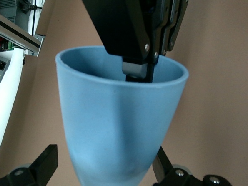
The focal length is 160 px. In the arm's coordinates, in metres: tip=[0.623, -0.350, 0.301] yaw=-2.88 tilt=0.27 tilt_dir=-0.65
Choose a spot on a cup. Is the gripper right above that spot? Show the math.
Cup: at (118, 123)
Where the gripper would land: (105, 148)
Error right in the picture ≈ 0.024 m
Error up in the picture ≈ 0.031 m
Picture right, in the arm's axes = (cos(yaw), sin(yaw)) = (cos(-2.88), sin(-2.88)) = (-0.966, -0.259)
Picture up, in the arm's axes = (-sin(yaw), cos(yaw)) = (0.259, -0.966)
Move = error right * picture right + error up * picture up = 0.024 * (-0.966, -0.259) + 0.031 * (0.259, -0.966) = (-0.015, -0.036) m
Target = tip + move = (0.623, -0.350) + (-0.015, -0.036) = (0.608, -0.386) m
Distance to move = sqrt((-0.015)^2 + (-0.036)^2) = 0.039 m
Lined up (within 0.02 m)? 0.039 >= 0.02, so no
